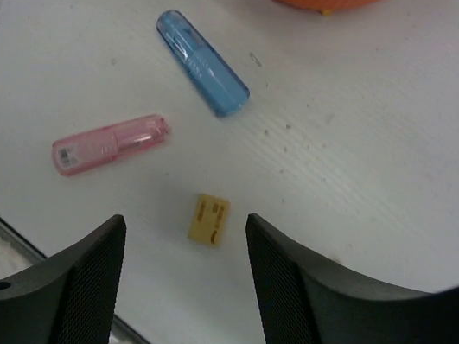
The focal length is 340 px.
Quick one: tapping the pink capsule at [111, 145] to move it farther from the blue capsule at [201, 62]. left or right side, as seen in the image?
[A] right
[B] left
A

Which way should a wrist camera swing, left or right, to re-center its view from the pink capsule at [111, 145] to the blue capsule at [201, 62]?
[A] left
[B] right
B

With image rows numbered from the top starting at zero, is the row number of the tan block at [208, 219] larger than that of the blue capsule at [201, 62]?
[A] no
[B] yes
B

